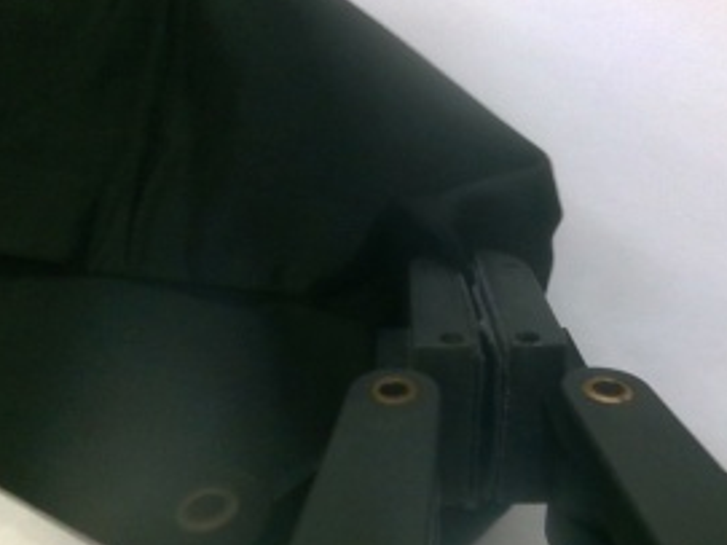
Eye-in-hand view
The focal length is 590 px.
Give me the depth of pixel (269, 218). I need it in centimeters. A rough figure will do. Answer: 17 centimeters
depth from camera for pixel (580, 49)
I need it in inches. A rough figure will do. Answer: 9 inches
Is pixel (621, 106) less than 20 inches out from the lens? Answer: yes
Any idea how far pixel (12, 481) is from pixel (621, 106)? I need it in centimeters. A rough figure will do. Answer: 21 centimeters
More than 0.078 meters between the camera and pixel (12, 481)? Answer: yes
